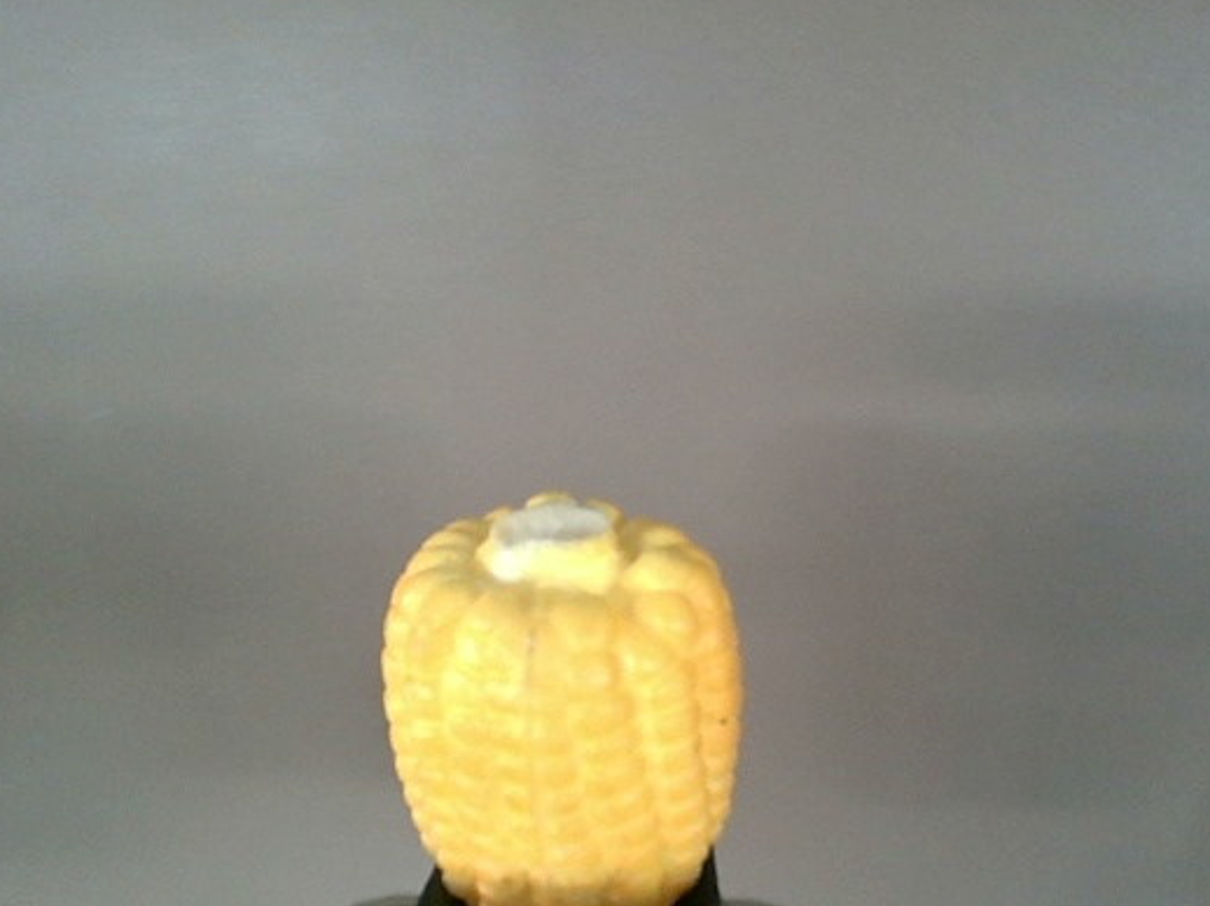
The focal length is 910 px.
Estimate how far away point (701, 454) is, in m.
0.353
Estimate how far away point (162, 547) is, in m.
0.386
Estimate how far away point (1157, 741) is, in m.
0.382
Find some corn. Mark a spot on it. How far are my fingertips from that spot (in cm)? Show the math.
Where the fingertips would meet: at (589, 865), depth ~ 16.4 cm
Corn: at (561, 661), depth ~ 10.4 cm
Ahead = object depth - fingertip depth = 10.4 - 16.4 = -6.0 cm
Right of the fingertips ~ 0.1 cm
Down from the fingertips ~ -4.5 cm
Straight-line distance = sqrt(ahead**2 + right**2 + down**2) = sqrt((-6.0)**2 + 0.1**2 + (-4.5)**2) = 7.5 cm
